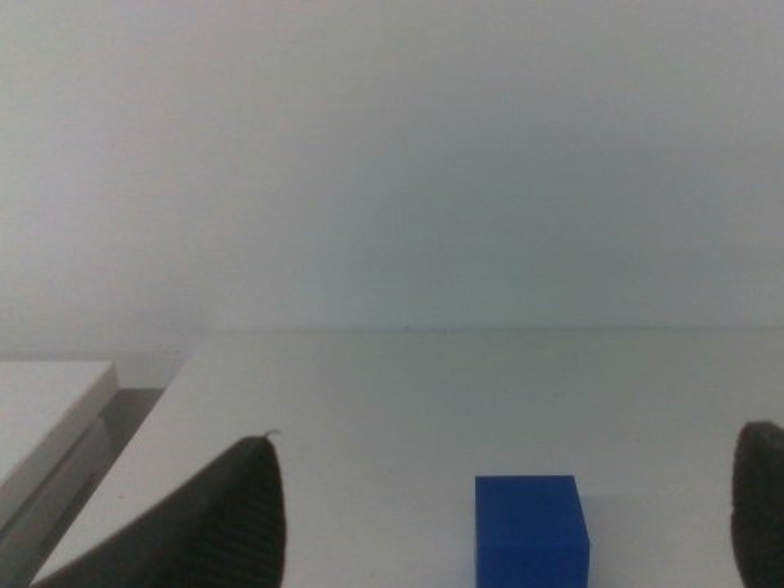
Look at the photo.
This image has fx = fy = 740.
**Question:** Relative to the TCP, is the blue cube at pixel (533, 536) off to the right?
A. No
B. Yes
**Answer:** B

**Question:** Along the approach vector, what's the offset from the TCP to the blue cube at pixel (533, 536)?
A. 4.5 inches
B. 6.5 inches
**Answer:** B

